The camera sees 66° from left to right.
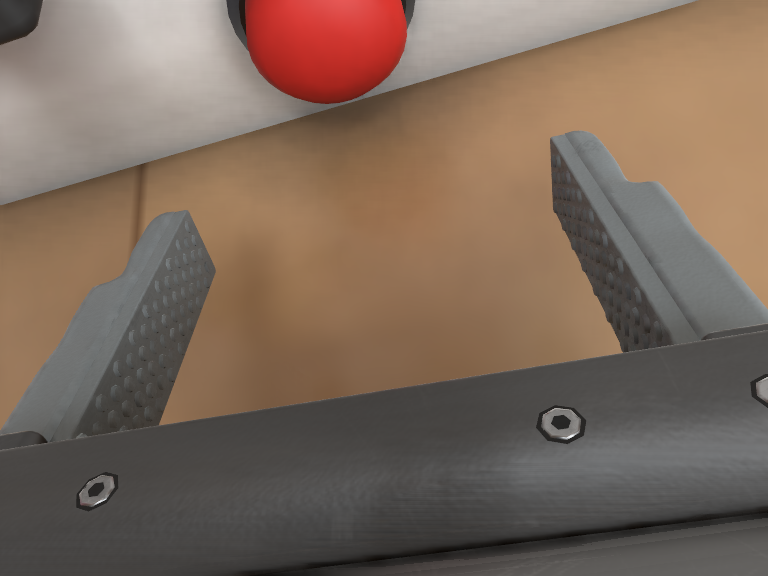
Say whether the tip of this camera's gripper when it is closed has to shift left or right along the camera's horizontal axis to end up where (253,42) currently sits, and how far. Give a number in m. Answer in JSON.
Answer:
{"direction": "left", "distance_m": 0.038}

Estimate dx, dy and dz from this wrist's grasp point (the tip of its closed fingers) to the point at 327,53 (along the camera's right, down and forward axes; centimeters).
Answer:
(-1.4, -5.3, 3.3)

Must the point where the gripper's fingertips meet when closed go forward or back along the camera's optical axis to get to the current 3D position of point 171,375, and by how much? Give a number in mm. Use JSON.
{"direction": "back", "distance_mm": 26}

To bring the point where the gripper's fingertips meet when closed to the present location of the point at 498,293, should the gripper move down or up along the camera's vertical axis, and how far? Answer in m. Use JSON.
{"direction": "down", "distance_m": 0.022}

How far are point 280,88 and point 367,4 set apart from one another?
42 mm

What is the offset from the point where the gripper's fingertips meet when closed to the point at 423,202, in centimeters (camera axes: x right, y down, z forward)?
(1.8, -1.1, 6.4)

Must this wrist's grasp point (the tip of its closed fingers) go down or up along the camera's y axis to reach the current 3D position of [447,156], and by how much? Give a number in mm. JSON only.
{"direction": "up", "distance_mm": 29}

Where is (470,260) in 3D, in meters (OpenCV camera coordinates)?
(0.029, -0.009, 0.200)

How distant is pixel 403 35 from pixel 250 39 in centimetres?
4.9

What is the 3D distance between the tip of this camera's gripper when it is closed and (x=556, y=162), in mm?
47

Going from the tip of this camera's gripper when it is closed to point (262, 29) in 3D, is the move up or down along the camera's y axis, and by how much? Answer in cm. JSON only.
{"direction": "up", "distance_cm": 5.8}

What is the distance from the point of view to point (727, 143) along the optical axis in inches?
7.76

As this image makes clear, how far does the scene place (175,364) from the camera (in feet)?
0.426

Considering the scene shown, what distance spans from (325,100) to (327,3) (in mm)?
37

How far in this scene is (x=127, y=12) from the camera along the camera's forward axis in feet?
0.652

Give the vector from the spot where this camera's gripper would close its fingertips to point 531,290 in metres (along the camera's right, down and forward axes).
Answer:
(0.051, 0.021, 0.039)

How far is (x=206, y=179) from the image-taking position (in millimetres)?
247

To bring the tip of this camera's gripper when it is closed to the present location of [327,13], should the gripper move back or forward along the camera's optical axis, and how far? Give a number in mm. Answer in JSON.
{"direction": "forward", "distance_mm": 23}

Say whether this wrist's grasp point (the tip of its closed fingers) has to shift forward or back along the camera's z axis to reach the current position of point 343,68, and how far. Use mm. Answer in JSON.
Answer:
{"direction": "forward", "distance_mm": 39}

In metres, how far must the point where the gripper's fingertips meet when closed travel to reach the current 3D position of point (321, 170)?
0.090
